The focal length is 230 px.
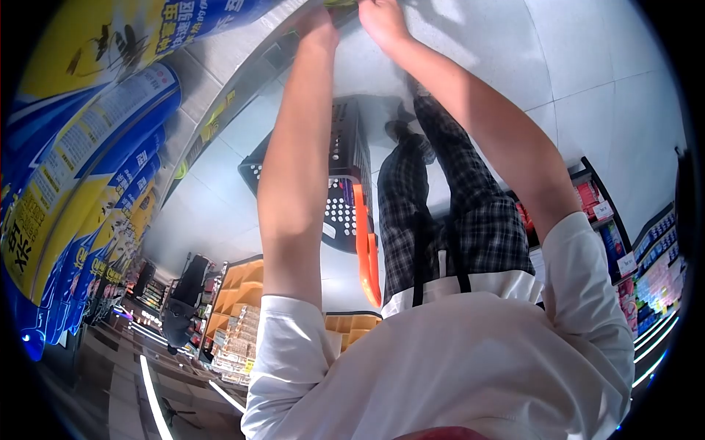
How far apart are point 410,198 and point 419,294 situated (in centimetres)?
27.0

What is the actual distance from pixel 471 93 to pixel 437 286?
0.378 meters

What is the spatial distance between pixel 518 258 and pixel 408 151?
615mm

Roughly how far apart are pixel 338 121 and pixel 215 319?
9.698 feet

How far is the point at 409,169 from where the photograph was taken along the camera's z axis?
2.374 feet

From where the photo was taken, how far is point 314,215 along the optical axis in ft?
0.865

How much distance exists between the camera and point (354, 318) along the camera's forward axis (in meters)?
0.715

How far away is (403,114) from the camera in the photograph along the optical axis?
101.3cm

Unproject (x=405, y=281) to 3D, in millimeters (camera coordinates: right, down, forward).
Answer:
(145, 181, 520)

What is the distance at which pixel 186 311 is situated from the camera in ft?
7.675

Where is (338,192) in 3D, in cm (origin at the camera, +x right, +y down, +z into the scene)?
(-3.6, -6.7, 101.1)

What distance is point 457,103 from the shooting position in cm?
21.5

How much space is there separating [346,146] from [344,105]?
34.2 centimetres

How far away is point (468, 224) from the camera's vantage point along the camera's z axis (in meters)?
0.456

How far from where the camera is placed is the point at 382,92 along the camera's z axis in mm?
944

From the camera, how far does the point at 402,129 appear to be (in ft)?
3.406

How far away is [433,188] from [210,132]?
3.896 feet

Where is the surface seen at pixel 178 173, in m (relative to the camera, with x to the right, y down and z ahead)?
(-0.462, -0.093, 0.499)
